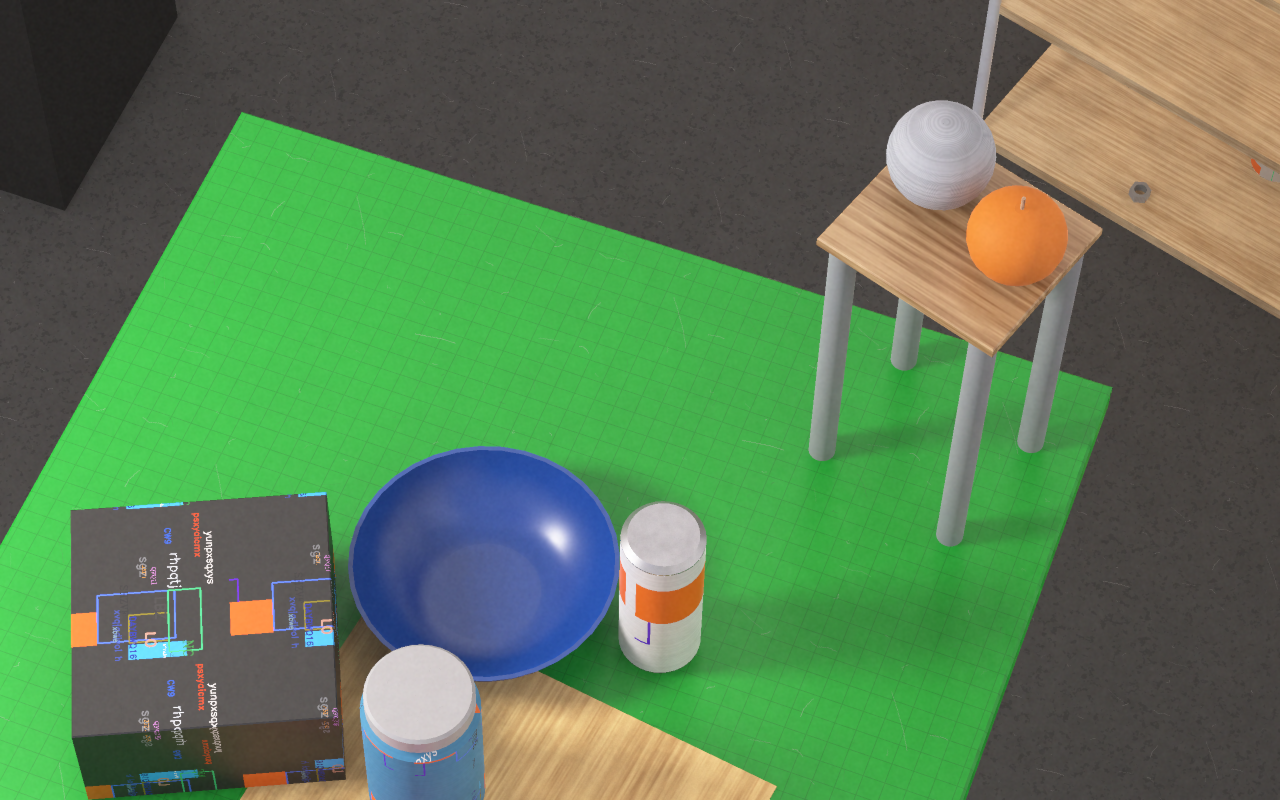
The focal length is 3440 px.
distance from camera to the jar near (422,727)? Tell me briefly. -> Close to 2.04 metres.
What's the camera depth reading for the ball near (941,155)? Answer in a sentence. -> It's about 2.06 metres away.
is the box near (205,646) nearer to camera compared to the spot at pixel (877,167)
Write 1 for yes and 0 for no. -> 1
What's the distance from my viewpoint to the bowl near (485,560)? Tell me briefly. -> Roughly 2.25 metres.
What's the range from the camera to the spot at pixel (106,514)? Answer in a sentence. -> Its depth is about 2.17 metres.
